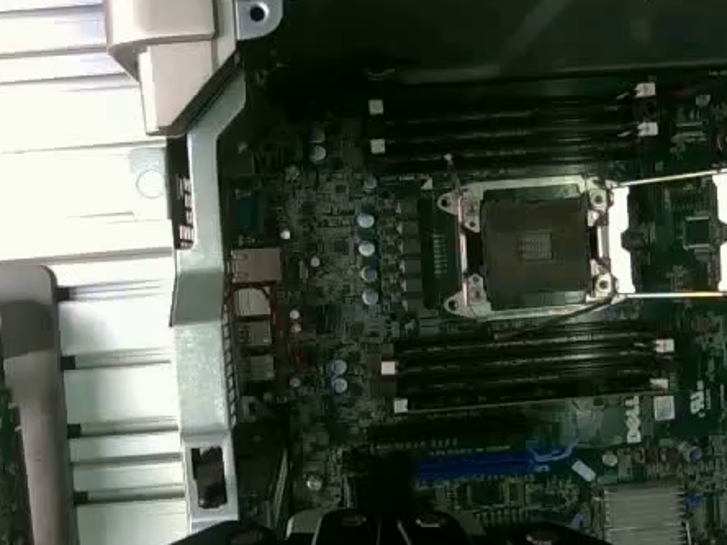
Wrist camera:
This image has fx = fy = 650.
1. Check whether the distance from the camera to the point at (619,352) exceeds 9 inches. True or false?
true
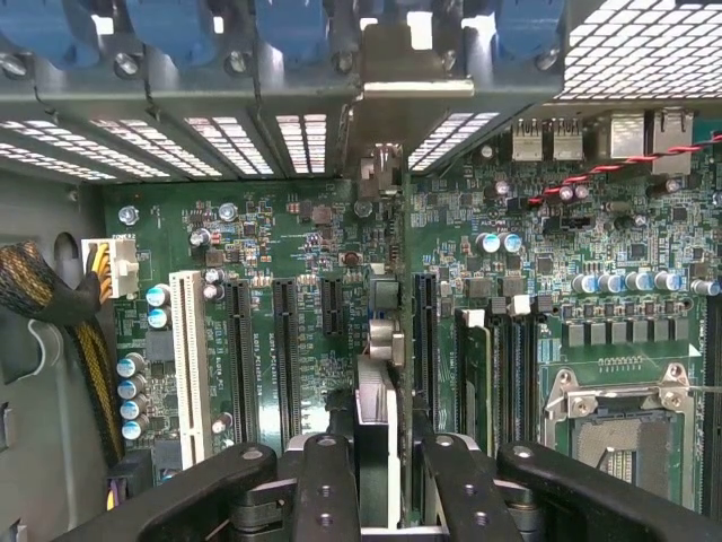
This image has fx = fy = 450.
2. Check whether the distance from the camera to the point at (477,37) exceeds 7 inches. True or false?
false
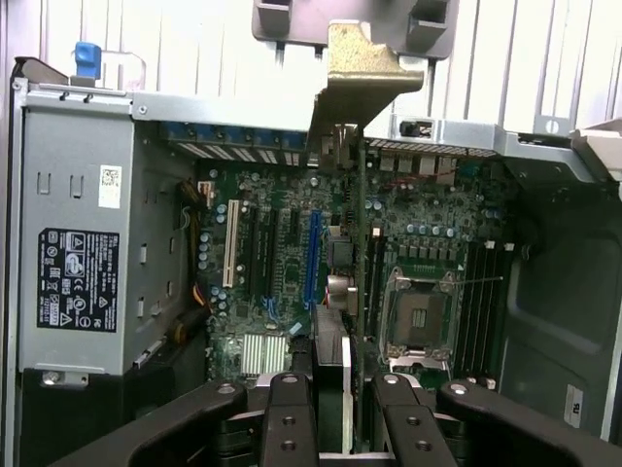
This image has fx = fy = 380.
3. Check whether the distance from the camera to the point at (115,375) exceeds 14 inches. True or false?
false
